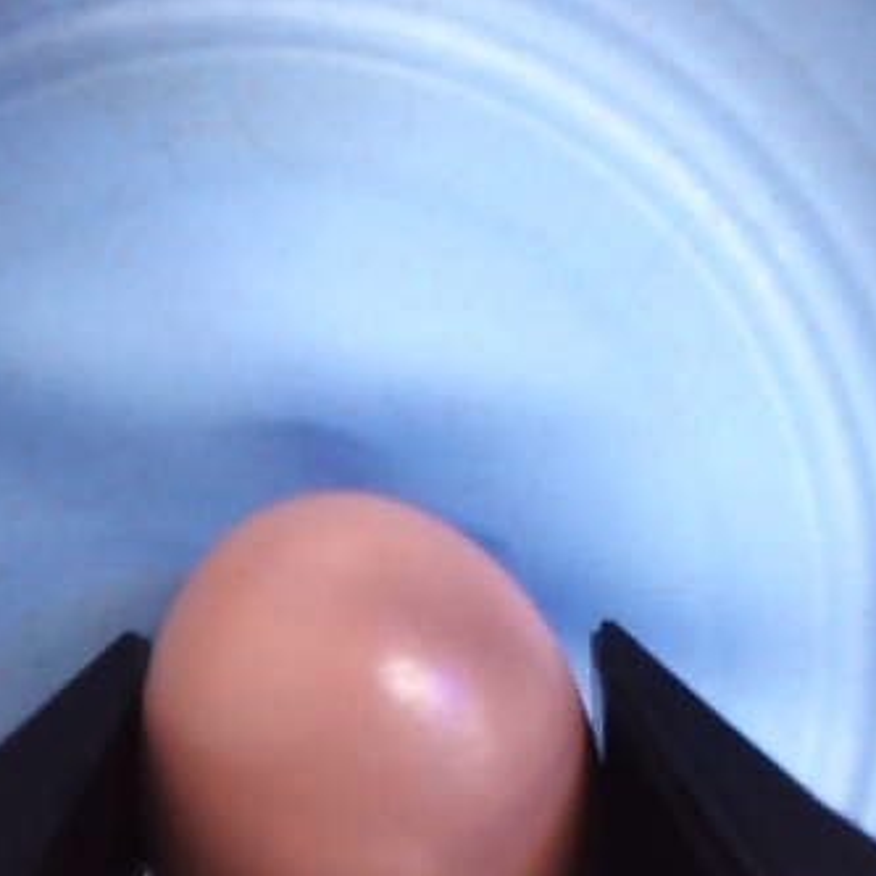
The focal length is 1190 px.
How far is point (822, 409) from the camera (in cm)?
16.9
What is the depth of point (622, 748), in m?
0.102
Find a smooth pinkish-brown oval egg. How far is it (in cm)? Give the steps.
Location: (372, 740)
Opposite edges: (148, 748), (590, 748)
Span in the image = 590 - 148 = 442 px
Actual span ≈ 3.9 cm
Depth = focal length * actual span / span in the image = 1190 * 3.9 / 442 = 10.5 cm
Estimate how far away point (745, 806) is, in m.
0.088
